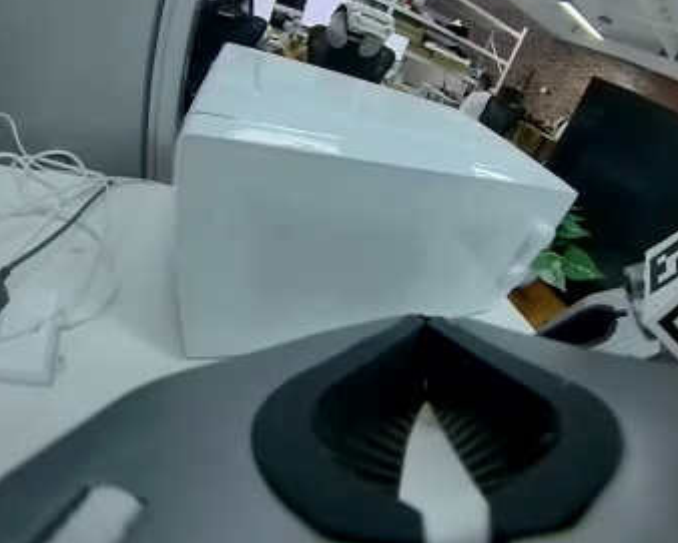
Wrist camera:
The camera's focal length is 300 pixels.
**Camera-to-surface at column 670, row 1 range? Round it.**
40 inches.

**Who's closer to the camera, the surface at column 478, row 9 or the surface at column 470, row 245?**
The surface at column 470, row 245.

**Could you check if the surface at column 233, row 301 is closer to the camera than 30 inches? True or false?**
True.

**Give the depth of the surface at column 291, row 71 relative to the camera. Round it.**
12 inches.

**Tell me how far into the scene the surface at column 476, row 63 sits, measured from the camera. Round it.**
120 inches.

